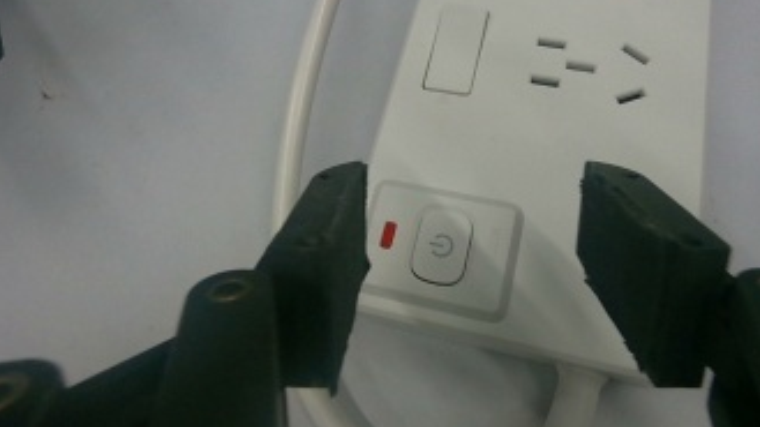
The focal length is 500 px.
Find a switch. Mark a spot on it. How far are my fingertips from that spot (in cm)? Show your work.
Where the fingertips would meet: pixel (468, 199), depth ≈ 11.2 cm
Switch: pixel (444, 234), depth ≈ 12.3 cm
Ahead = object depth − fingertip depth = 12.3 − 11.2 = 1.1 cm
Right of the fingertips ≈ -0.5 cm
Down from the fingertips ≈ 0.9 cm
Distance = √(ahead² + right² + down²) = √(1.1² + (-0.5)² + 0.9²) = 1.5 cm
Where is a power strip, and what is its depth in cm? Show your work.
Pixel: (550, 77)
Edge pixels: (397, 75), (701, 144)
Apparent span = √((701 − 397)² + (144 − 75)²) = 312 px
Real span ≈ 8.3 cm
Depth = focal length × real span ÷ apparent span = 500 × 8.3 ÷ 312 = 13.3 cm
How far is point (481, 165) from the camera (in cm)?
13.2
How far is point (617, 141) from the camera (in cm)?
13.0
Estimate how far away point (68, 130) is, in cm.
17.9
